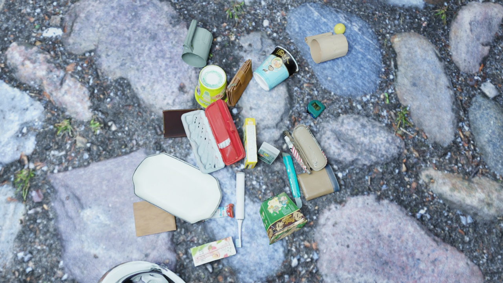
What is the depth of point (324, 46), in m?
1.209
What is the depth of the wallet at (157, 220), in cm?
104.7
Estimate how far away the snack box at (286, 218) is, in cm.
105.1
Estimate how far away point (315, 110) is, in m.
1.188
